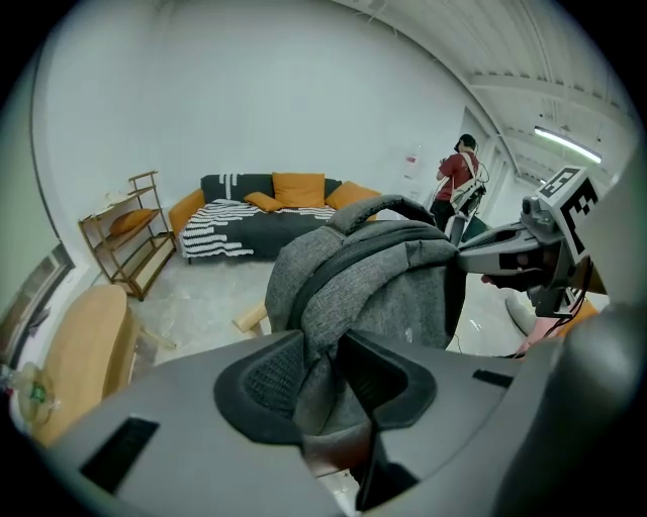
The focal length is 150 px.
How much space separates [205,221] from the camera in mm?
1174

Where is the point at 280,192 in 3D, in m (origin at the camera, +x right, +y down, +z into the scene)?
(-0.534, -0.740, 1.656)

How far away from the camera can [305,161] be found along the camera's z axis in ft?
5.950

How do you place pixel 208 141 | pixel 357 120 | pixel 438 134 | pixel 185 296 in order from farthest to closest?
pixel 438 134, pixel 357 120, pixel 208 141, pixel 185 296

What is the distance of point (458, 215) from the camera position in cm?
137.8

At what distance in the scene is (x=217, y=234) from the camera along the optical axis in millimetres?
1157

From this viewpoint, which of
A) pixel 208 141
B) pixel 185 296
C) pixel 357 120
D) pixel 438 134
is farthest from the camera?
pixel 438 134

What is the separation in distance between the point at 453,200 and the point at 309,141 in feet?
6.068

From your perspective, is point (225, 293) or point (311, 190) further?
point (311, 190)

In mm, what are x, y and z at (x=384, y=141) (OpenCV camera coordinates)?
(877, -1738, 1925)

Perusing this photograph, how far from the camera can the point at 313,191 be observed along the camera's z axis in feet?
5.813

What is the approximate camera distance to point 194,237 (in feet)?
3.605

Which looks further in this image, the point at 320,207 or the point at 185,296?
the point at 320,207

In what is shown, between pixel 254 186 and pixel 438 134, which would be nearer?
pixel 254 186

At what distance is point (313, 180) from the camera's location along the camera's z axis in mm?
1748

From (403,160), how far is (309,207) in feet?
6.099

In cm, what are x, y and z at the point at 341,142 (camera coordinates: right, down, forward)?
(19.6, -154.4, 180.0)

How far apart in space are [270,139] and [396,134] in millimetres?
1874

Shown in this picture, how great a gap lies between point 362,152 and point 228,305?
248.0 cm

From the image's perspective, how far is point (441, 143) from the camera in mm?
2124

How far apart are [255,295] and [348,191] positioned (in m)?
1.532

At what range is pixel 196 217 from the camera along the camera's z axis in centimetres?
120.8

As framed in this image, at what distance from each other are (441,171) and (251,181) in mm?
2230
